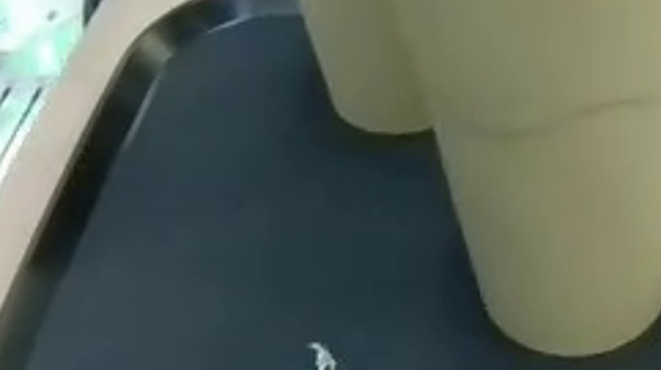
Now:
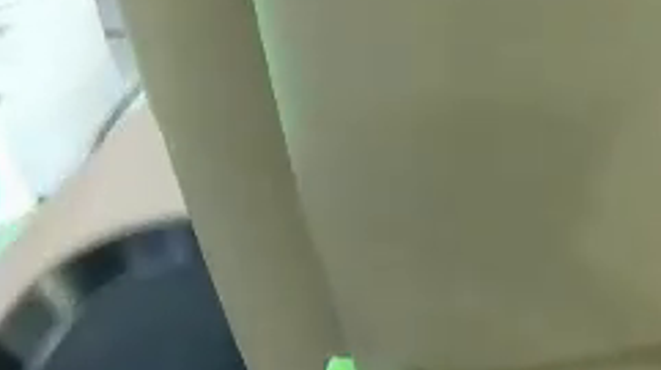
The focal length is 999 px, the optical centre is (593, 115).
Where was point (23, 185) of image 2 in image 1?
[33, 6]
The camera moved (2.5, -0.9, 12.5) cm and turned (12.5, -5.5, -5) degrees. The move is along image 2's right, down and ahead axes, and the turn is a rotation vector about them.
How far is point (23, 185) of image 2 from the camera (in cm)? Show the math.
Match in image 1: (33, 6)
Lens distortion: too large to triangulate
Depth ≈ 57.9 cm
